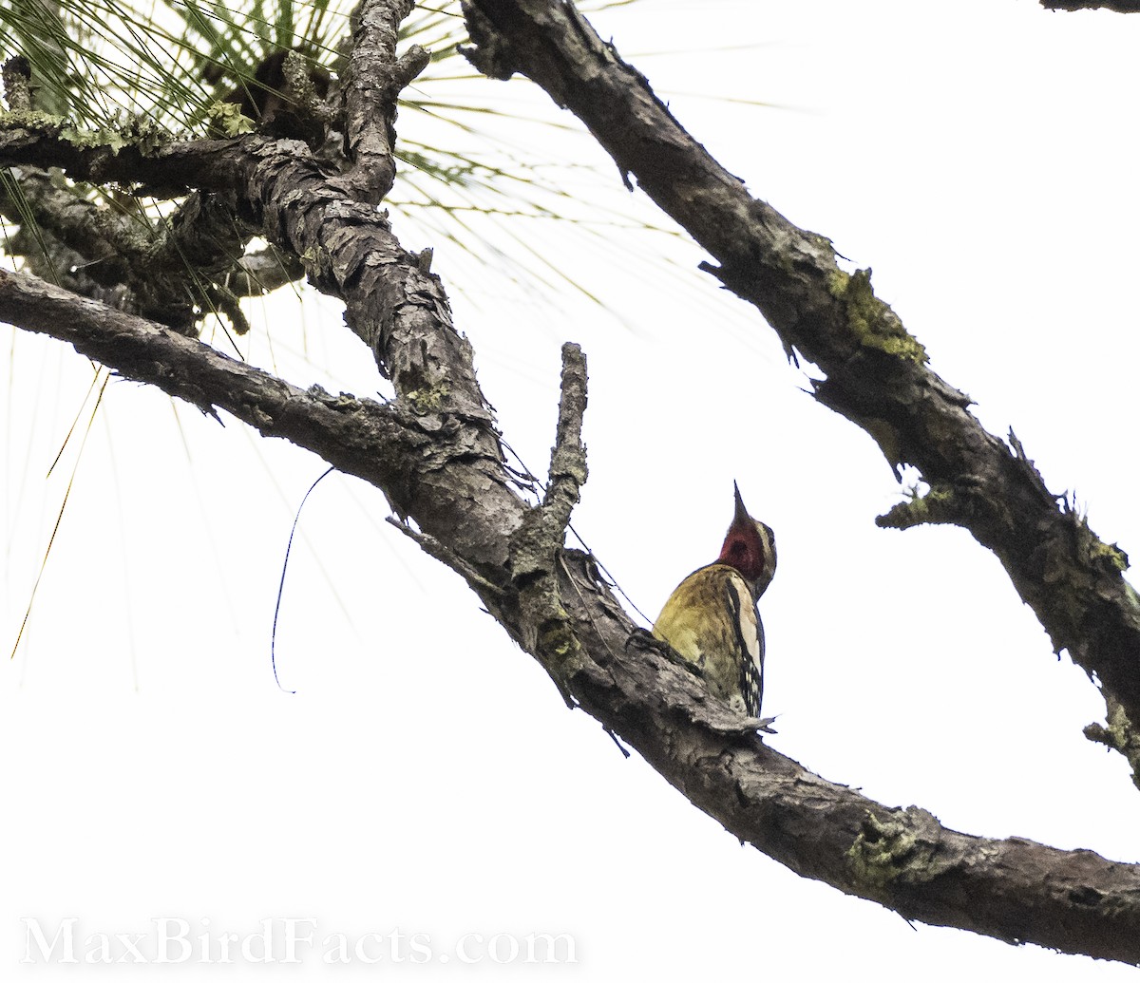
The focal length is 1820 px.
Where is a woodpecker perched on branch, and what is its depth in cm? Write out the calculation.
Location: (726, 613)
Edge pixels: (717, 694), (735, 484)
Size in pixels = √((735 - 717)² + (694 - 484)²) = 211 px
Physical size ≈ 13.0 cm
Depth = focal length × physical size / size in pixels = 1820 × 13.0 / 211 = 112.1 cm
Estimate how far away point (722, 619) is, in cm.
111.0
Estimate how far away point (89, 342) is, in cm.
72.5
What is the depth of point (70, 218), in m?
0.905
